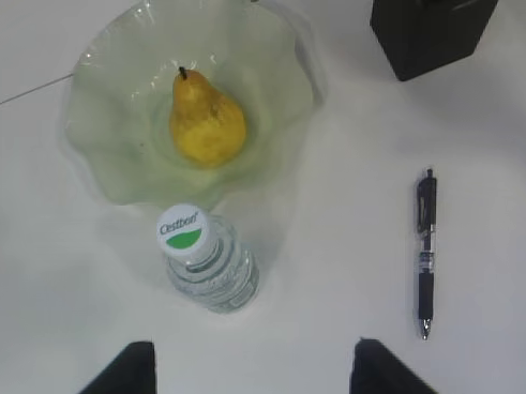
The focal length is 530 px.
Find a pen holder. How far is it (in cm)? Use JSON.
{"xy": [424, 34], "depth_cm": 42.9}
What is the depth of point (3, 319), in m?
0.486
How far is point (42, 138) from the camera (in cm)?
53.1
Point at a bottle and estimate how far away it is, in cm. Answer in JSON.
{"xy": [212, 268], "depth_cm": 33.0}
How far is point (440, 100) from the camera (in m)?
0.481
